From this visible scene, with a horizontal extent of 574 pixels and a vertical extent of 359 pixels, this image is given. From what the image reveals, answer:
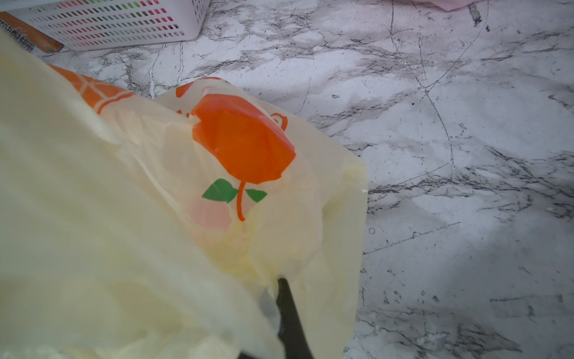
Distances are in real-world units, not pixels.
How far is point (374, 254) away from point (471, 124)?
16.8 centimetres

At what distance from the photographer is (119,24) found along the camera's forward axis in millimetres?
324

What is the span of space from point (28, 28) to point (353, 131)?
0.60 metres

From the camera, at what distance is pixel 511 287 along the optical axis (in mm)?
184

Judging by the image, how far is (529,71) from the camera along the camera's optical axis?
0.818 feet

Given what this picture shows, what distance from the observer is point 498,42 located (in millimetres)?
267

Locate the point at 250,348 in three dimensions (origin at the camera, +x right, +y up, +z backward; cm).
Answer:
(-1.1, -4.6, -6.3)

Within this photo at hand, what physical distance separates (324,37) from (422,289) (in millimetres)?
318

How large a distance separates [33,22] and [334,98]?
19.96 inches

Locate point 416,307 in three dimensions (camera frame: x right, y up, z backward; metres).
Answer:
(0.107, -0.099, -0.187)

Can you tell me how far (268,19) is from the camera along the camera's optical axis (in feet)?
1.15

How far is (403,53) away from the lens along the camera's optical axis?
0.28 m

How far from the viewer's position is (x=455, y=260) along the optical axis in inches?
7.67

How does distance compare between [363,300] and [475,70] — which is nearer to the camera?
[363,300]

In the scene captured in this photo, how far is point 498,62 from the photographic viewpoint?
0.848ft

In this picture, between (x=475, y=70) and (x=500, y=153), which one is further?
(x=475, y=70)

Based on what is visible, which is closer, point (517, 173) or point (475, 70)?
point (517, 173)
